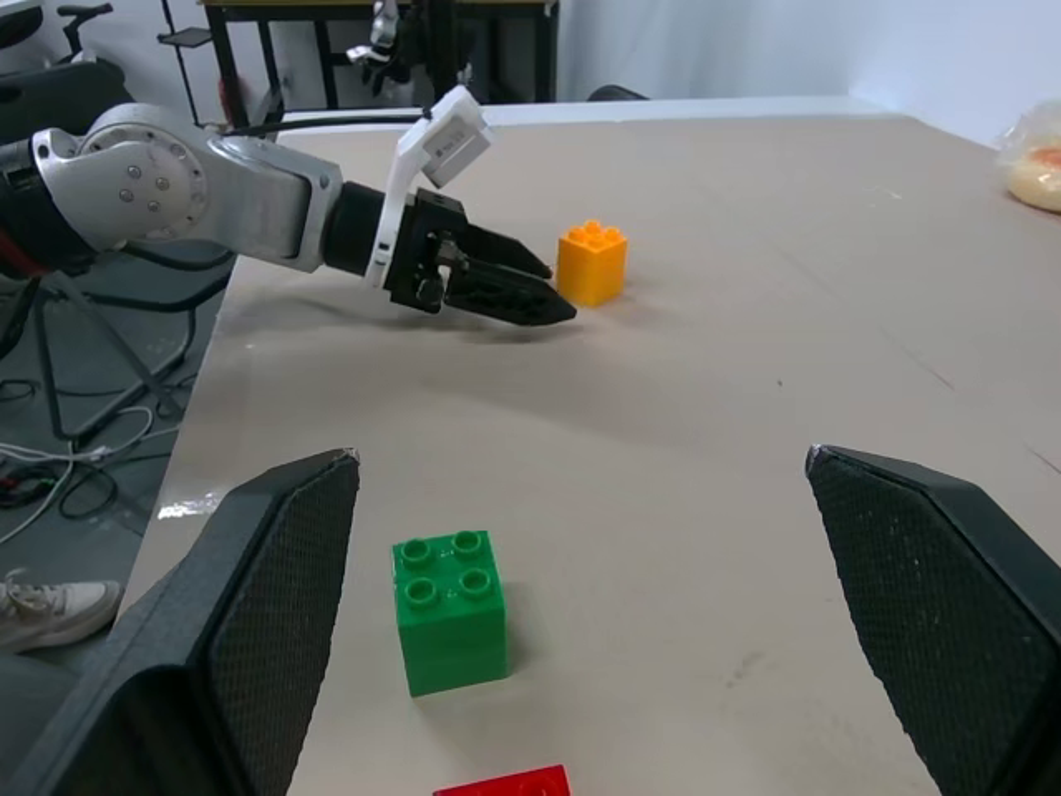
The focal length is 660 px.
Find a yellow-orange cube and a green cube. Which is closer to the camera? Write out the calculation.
Yellow-orange cube: at (591, 257), depth ~ 38.8 cm
Green cube: at (448, 584), depth ~ 18.9 cm
Comparison: 18.9 < 38.8
Closer: green cube
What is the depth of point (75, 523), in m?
1.205
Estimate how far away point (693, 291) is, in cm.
42.1
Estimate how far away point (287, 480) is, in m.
0.079
